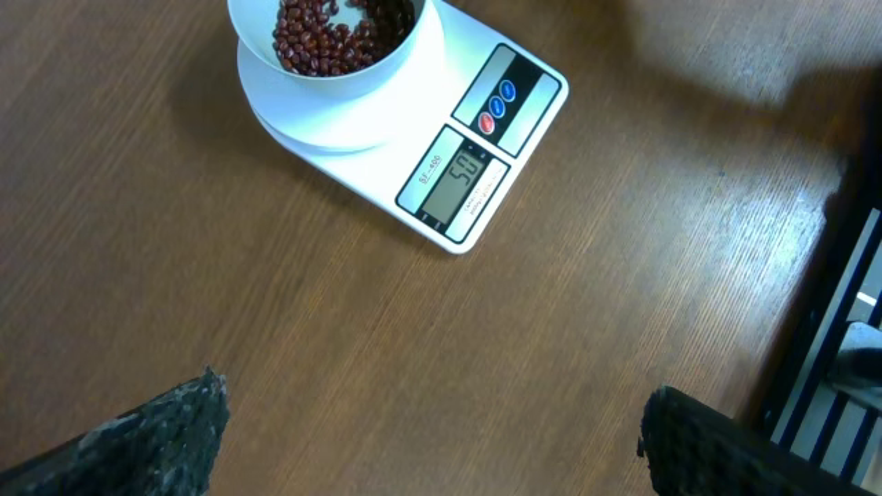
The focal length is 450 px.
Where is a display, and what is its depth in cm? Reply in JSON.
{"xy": [458, 179], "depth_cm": 31.3}
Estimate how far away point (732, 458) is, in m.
0.070
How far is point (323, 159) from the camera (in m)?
0.310
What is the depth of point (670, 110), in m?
0.337
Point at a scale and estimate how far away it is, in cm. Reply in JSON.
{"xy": [423, 143], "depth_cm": 31.3}
